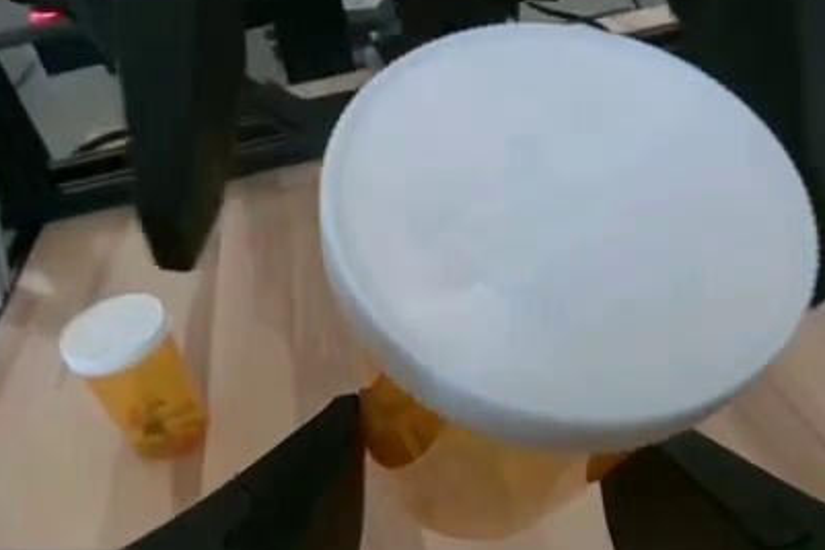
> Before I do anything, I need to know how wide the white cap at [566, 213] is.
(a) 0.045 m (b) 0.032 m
a
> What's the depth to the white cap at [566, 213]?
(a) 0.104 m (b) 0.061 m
b
